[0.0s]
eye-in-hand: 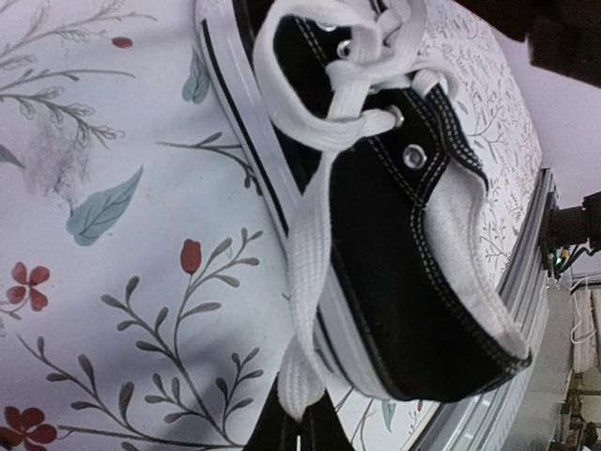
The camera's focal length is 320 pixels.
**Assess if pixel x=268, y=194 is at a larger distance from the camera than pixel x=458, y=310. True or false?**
true

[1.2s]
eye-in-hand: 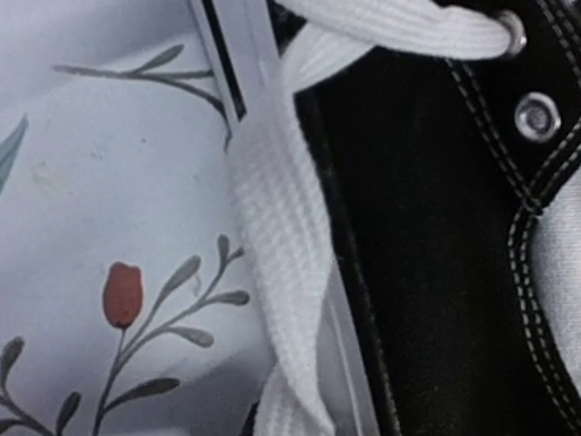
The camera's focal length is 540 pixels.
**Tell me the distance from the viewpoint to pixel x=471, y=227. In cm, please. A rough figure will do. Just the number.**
10

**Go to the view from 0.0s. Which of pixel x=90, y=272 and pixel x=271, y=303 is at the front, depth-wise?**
pixel x=90, y=272

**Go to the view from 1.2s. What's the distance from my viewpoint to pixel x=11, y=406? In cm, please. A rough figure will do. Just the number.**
8

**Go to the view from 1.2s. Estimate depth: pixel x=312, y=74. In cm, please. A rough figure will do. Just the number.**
8

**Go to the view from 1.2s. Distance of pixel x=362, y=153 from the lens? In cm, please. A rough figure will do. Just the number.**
9

